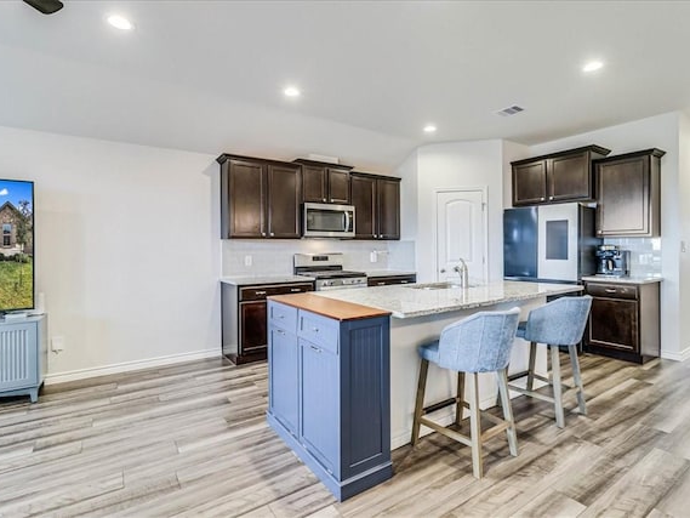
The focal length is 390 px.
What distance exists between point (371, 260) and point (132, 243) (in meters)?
3.23

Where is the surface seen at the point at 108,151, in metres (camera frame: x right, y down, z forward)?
(-2.45, -1.12, 4.10)

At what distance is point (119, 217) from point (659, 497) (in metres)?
4.84

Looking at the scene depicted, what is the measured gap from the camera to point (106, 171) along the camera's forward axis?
4.10m

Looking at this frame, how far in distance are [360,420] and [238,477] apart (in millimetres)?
796

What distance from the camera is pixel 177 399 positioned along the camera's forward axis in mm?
3380

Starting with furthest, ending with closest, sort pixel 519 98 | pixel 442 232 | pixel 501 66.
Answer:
1. pixel 442 232
2. pixel 519 98
3. pixel 501 66

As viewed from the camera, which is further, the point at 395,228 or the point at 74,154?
the point at 395,228

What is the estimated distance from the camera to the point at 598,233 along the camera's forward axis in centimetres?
466

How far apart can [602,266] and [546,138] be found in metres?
1.81

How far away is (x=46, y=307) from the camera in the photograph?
381cm

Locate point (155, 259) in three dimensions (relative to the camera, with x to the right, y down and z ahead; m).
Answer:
(-2.08, 0.00, 4.36)

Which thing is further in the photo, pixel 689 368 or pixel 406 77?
pixel 689 368

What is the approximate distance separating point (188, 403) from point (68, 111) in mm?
2819

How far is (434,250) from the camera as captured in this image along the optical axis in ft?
17.8

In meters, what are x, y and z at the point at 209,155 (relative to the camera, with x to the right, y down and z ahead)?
(-1.60, -1.22, 4.65)

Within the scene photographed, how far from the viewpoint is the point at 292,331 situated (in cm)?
249

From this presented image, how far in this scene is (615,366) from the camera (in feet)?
13.4

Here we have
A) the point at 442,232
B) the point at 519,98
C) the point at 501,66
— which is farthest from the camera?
the point at 442,232

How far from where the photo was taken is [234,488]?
6.99 ft

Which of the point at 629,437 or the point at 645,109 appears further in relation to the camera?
the point at 645,109

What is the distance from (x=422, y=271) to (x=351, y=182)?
1605mm

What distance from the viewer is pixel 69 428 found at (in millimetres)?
2855
